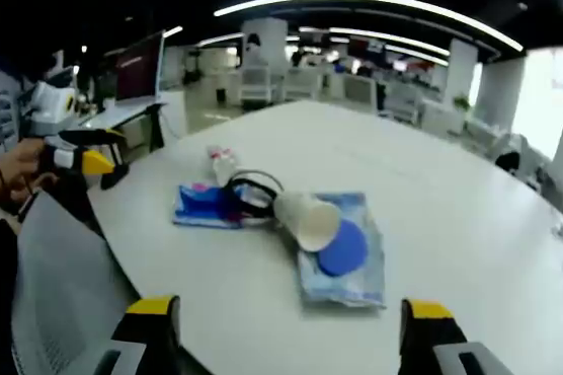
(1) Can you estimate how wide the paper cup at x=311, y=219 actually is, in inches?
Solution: It measures about 2.2 in.
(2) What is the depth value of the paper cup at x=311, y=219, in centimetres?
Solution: Somewhere near 25.5 cm.
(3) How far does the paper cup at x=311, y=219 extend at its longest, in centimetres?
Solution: Maybe 9.1 cm.
